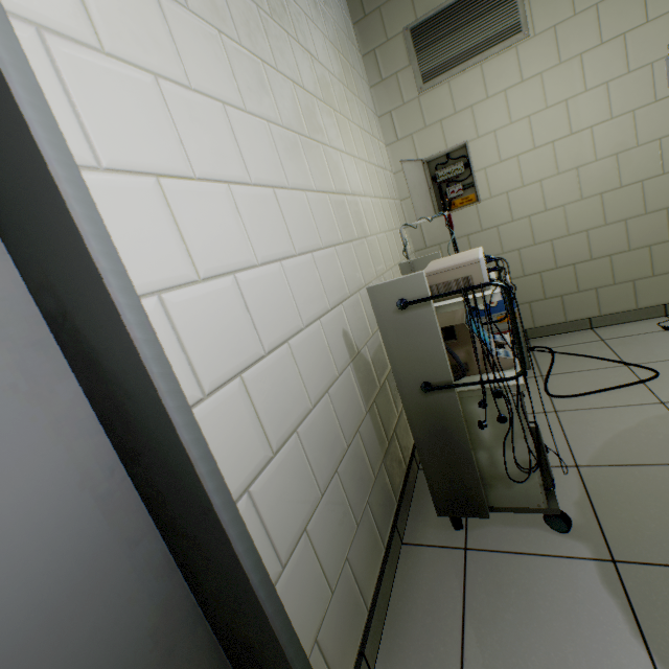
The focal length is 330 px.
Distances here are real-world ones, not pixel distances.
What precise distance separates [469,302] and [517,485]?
78 centimetres

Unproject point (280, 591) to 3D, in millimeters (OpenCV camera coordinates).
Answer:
(-135, 645, 841)

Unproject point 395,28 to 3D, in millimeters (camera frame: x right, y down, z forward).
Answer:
(508, -2539, 2777)

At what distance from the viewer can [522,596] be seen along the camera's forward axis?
117cm

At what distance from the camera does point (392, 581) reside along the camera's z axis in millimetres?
1364

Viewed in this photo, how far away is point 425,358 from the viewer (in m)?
1.25

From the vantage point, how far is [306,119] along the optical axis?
158 centimetres

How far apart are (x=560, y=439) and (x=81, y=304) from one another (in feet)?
7.14

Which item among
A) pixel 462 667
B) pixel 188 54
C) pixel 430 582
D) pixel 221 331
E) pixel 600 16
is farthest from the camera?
pixel 600 16

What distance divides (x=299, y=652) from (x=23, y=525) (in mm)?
705

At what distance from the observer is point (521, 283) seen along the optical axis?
3057 mm

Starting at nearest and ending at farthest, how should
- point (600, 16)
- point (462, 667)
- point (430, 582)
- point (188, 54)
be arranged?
1. point (188, 54)
2. point (462, 667)
3. point (430, 582)
4. point (600, 16)

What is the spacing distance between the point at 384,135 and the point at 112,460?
3269mm

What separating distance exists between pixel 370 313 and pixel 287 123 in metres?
0.96

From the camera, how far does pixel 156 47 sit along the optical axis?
0.83 m

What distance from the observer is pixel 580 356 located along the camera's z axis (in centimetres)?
256

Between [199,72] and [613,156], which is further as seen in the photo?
[613,156]

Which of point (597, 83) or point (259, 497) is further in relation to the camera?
point (597, 83)

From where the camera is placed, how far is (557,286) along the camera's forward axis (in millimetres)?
2959

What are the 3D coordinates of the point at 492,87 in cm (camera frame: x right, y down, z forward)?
(126, -197, 267)

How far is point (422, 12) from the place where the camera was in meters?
2.68

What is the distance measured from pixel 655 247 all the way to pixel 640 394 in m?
1.44

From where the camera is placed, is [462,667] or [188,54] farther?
[462,667]
